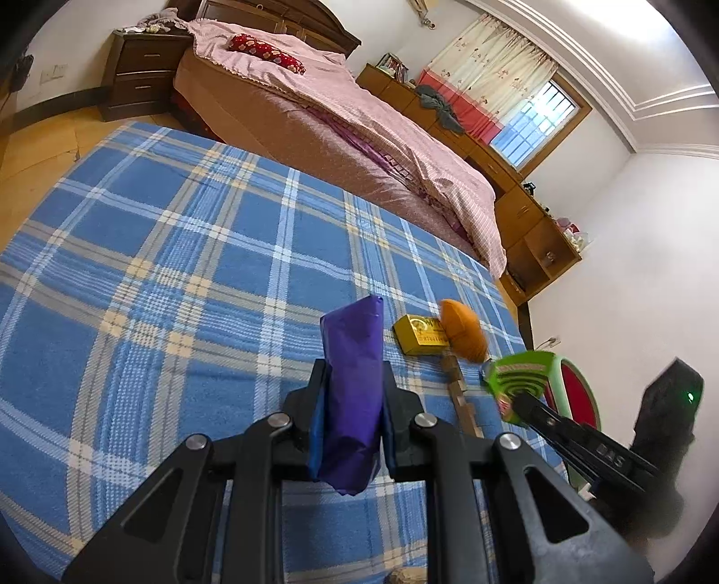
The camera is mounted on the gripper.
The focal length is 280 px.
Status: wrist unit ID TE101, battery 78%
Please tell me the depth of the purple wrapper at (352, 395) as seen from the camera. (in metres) 0.089
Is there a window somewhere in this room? Yes, there is.
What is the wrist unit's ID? TE101
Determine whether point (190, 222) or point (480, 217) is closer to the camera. point (190, 222)
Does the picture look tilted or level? Tilted, with wide-angle distortion.
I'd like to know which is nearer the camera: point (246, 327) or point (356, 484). point (356, 484)
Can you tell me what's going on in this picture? A black gripper holds a purple packet above a blue plaid cloth with a few small objects on it, in a bedroom with a pink-covered bed.
